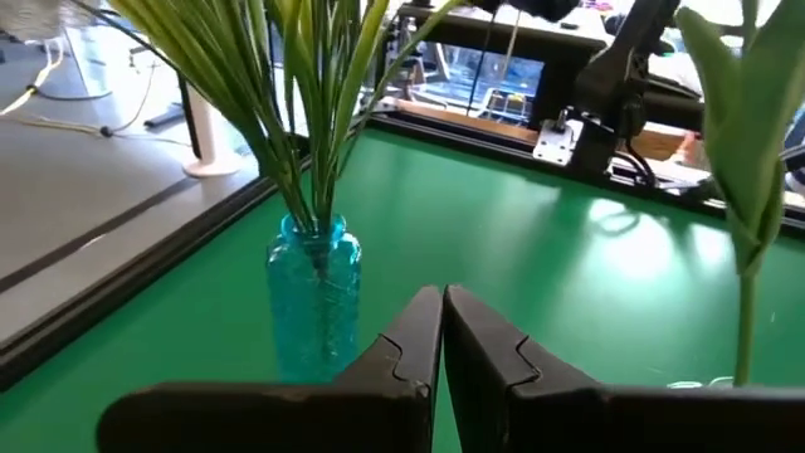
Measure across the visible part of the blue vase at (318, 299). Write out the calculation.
Physical size: about 5.0 cm
Edge pixels: (271, 299), (357, 299)
Apparent size = 357 - 271 = 86 px
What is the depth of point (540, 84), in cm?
88.6
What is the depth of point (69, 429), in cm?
24.9
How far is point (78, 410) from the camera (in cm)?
25.9
